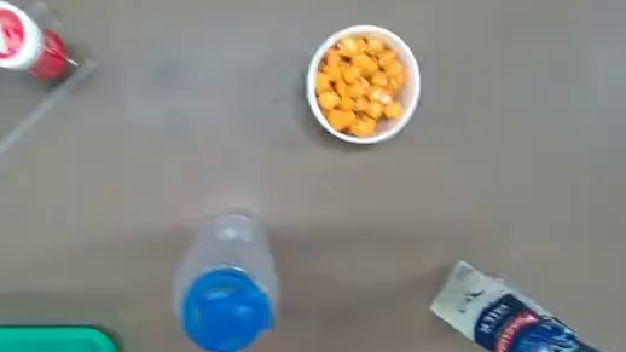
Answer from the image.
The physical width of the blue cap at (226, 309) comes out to 6.1 cm.
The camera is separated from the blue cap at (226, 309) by 33.2 cm.
